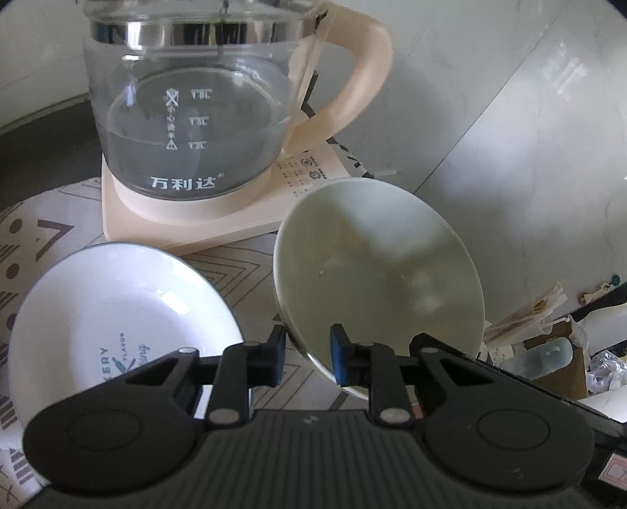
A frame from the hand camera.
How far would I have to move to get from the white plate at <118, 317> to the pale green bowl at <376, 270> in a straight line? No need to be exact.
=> roughly 20 centimeters
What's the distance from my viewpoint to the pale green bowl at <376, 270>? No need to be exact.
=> roughly 23 centimeters
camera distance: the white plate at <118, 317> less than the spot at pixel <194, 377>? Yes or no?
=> no
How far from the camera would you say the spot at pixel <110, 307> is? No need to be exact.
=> roughly 18 centimeters
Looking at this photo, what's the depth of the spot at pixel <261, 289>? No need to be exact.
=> roughly 23 centimeters
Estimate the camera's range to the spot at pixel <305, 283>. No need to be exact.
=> roughly 20 centimeters
